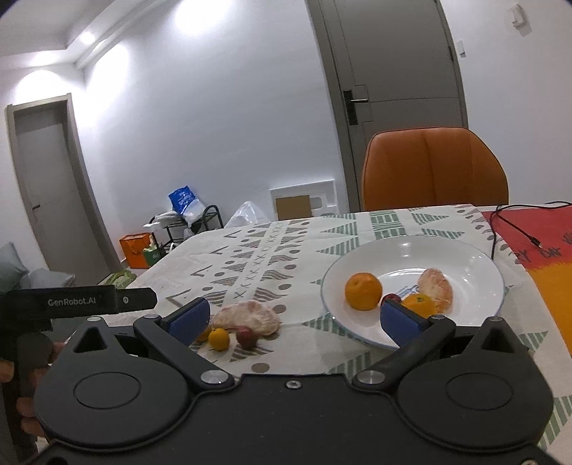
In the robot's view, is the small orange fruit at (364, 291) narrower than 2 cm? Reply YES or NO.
NO
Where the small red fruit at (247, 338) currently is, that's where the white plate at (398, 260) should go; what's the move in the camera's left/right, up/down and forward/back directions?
18.9 cm left / 7.6 cm down / 7.0 cm back
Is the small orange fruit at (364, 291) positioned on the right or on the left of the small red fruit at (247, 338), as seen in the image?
Right
